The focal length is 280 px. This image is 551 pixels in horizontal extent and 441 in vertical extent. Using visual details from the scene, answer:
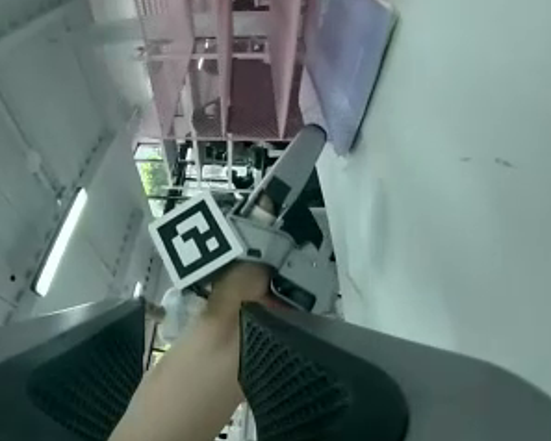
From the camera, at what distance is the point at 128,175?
4.120 m

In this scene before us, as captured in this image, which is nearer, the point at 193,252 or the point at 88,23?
the point at 193,252

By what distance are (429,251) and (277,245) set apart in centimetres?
11.6

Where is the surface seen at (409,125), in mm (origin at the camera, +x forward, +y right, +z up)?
(225, 113, 74)

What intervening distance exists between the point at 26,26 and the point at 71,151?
5.120 ft

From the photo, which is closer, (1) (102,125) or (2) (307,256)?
(2) (307,256)

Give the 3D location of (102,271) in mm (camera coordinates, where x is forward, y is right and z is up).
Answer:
(3855, -2613, -893)

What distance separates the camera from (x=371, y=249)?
30.3cm

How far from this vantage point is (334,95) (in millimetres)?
321

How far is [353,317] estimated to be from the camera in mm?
343

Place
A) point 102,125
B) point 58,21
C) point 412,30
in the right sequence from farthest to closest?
point 102,125 > point 58,21 > point 412,30

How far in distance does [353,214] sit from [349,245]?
0.040m

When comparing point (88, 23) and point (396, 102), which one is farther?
point (88, 23)

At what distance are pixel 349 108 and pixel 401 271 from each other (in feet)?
0.597

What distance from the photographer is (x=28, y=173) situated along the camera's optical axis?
6.397 ft

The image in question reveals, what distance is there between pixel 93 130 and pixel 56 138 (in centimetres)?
86.5

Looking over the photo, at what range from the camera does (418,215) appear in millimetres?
224

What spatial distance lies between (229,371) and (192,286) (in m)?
0.078

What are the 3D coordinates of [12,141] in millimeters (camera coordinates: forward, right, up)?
(1659, -2229, 610)

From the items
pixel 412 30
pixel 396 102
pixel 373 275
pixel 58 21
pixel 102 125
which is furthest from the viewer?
pixel 102 125

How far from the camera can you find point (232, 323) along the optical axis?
23.6 centimetres

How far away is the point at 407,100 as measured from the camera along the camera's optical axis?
0.224 metres

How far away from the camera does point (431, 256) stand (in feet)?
0.682
